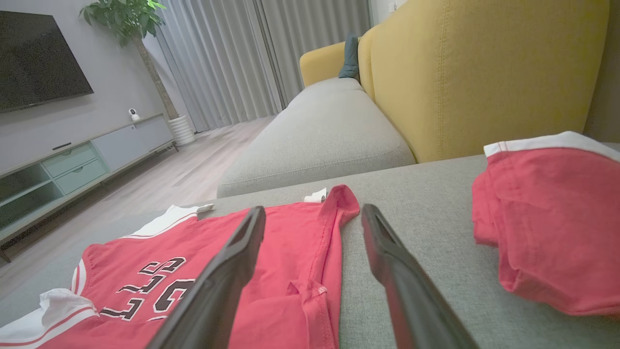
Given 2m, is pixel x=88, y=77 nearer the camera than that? No.
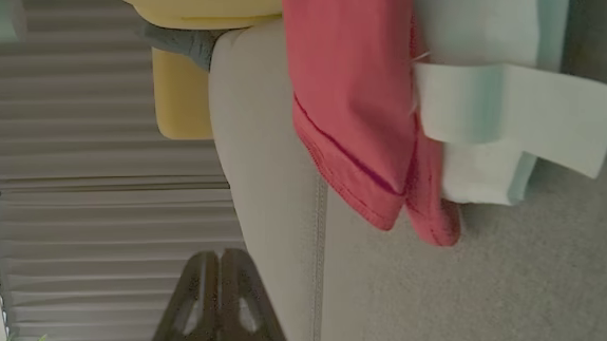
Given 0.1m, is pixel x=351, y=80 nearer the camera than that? No.
